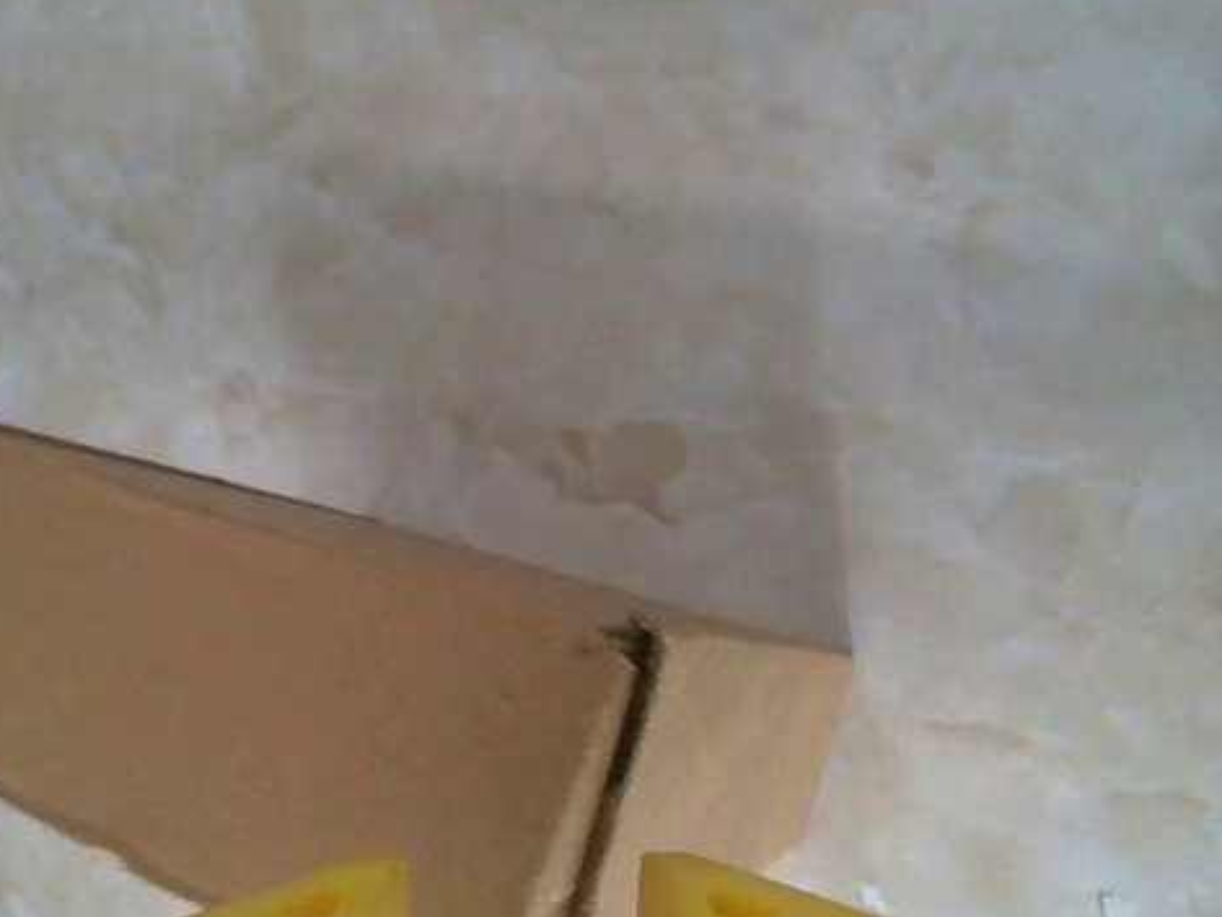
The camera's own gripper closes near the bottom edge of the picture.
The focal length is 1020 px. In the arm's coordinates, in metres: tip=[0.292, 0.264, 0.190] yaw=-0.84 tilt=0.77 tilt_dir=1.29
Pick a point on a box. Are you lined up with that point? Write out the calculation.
Box: pixel (247, 690)
Spot straight below the gripper: (855, 777)
Offset right in the picture ~ -0.053 m
Offset up in the picture ~ 0.020 m
Picture right, in the arm's axes = (cos(yaw), sin(yaw)) = (cos(-0.84), sin(-0.84)) = (0.667, -0.745)
Picture up, in the arm's axes = (-sin(yaw), cos(yaw)) = (0.745, 0.667)
Move = offset right * picture right + offset up * picture up = -0.053 * (0.667, -0.745) + 0.020 * (0.745, 0.667) = (-0.020, 0.053) m
Goal = tip + move = (0.292, 0.264) + (-0.020, 0.053) = (0.272, 0.317) m
Length of the move = sqrt((-0.020)**2 + 0.053**2) = 0.057 m
Lined up (within 0.02 m)? 0.057 >= 0.02, so no
